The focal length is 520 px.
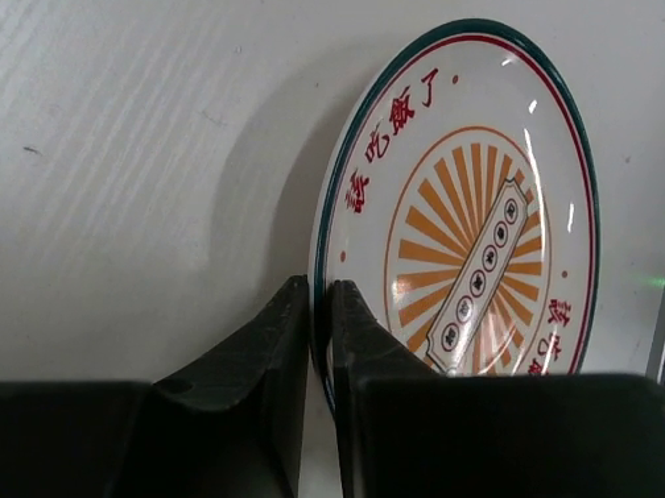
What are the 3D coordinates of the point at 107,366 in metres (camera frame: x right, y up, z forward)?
(-0.056, -0.029, 0.128)

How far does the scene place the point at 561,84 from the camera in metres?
0.207

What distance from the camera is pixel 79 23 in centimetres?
11.9

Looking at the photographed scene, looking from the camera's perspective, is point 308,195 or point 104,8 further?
point 308,195

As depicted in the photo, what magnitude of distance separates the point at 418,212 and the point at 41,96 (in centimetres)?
11.5

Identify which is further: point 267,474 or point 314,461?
point 314,461

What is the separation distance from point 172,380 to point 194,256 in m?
0.065

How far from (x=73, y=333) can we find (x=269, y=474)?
0.251 ft

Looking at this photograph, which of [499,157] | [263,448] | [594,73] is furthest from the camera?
[594,73]

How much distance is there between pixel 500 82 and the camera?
19.2 cm

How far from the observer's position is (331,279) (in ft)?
0.501

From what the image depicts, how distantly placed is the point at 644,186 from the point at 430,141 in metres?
0.204

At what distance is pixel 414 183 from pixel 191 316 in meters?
0.084

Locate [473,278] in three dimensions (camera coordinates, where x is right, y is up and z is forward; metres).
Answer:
(0.053, -0.011, 0.194)

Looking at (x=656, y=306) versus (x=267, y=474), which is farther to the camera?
(x=656, y=306)

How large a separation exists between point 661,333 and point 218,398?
1.166ft

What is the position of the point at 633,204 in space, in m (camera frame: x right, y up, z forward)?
(0.178, 0.026, 0.300)

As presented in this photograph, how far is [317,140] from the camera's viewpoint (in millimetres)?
157

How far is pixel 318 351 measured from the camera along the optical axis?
140 millimetres

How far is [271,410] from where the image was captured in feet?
0.228

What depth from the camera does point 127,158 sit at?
0.128m

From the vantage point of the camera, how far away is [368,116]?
0.158 m

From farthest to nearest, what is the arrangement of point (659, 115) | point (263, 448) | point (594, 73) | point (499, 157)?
1. point (659, 115)
2. point (594, 73)
3. point (499, 157)
4. point (263, 448)
